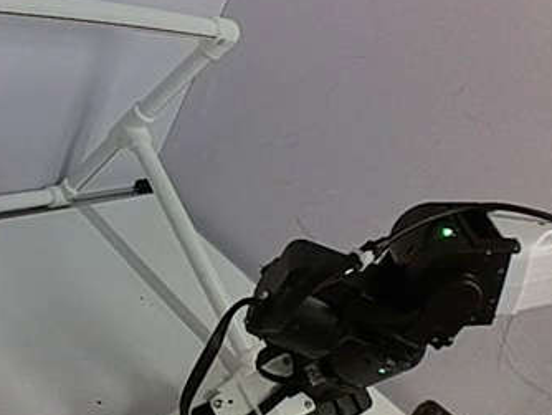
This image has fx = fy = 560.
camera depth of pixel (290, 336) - 36.9 centimetres.
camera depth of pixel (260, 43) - 85.6 centimetres.
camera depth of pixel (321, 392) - 42.8 centimetres.
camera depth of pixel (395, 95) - 75.7 centimetres.
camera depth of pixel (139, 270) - 75.8 centimetres.
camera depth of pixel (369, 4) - 75.4 centimetres.
